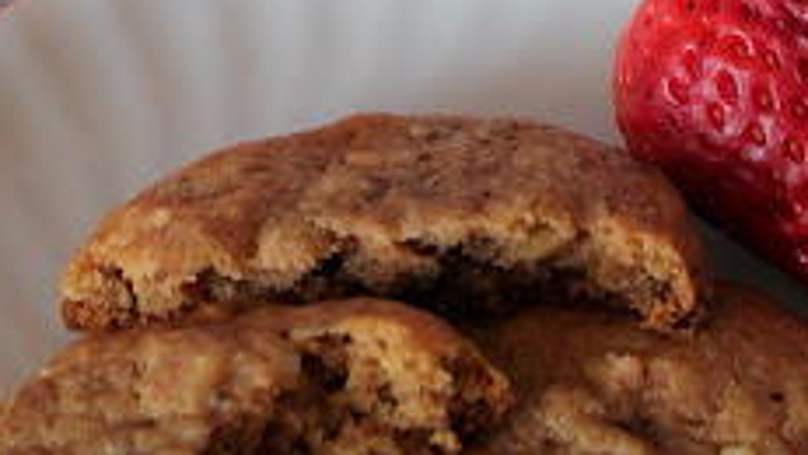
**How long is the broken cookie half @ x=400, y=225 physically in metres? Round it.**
Roughly 0.06 meters.

